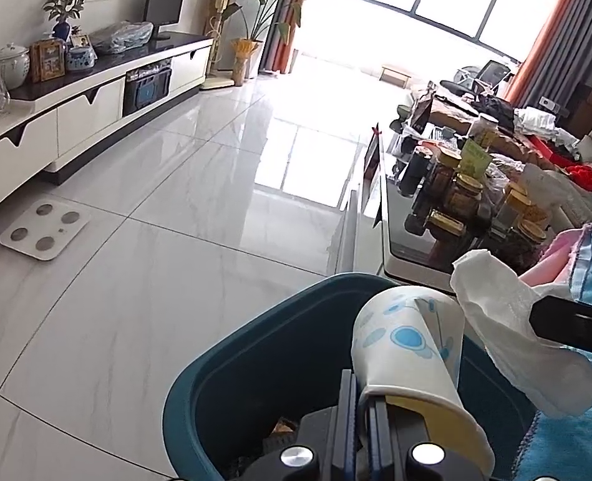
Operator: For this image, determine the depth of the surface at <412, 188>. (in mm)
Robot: 1078 mm
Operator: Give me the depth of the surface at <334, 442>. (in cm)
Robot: 8.0 cm
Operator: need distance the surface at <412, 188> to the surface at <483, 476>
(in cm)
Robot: 108.1 cm
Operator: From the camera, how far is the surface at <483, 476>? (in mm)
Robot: 59 mm
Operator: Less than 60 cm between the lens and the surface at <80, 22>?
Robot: no
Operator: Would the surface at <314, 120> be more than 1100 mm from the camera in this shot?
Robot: yes
